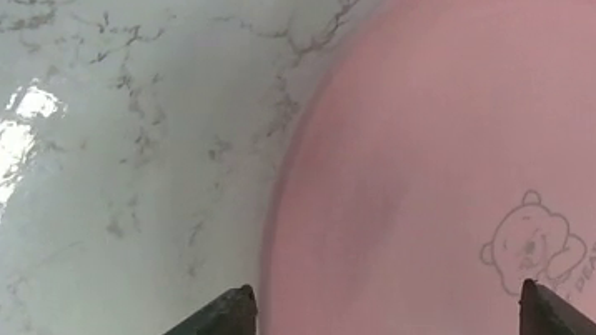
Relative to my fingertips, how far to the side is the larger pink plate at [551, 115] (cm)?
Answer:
5.7 centimetres to the right
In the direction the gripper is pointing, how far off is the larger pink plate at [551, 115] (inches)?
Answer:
Approx. 3.6 inches
